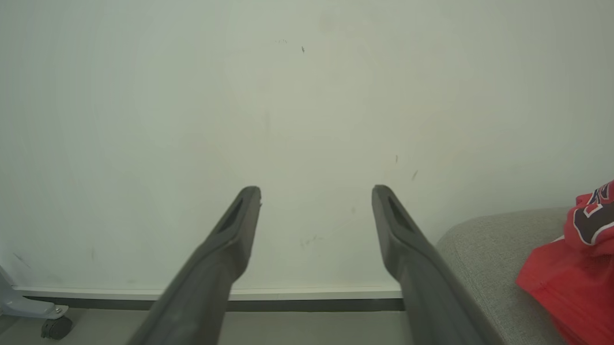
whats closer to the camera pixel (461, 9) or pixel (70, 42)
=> pixel (461, 9)
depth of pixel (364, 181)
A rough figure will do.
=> 528 mm
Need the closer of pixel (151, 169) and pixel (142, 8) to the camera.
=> pixel (142, 8)
